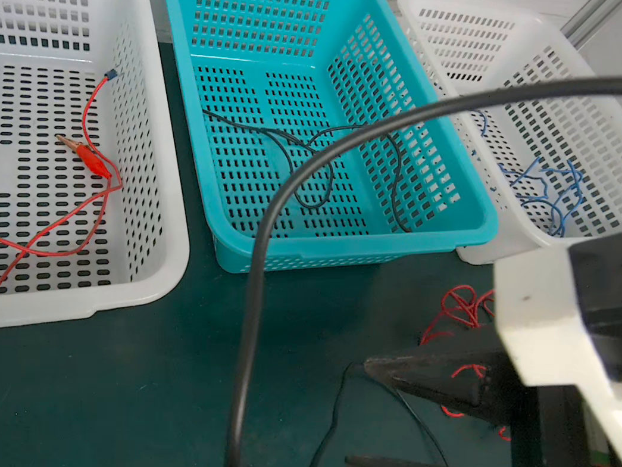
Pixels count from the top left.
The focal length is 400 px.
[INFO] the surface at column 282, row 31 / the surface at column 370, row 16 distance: 4.1 inches.
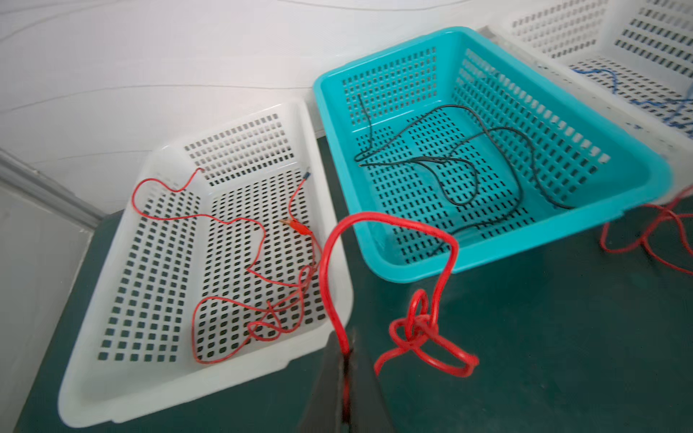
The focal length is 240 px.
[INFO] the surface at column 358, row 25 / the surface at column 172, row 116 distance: 13.2 inches.
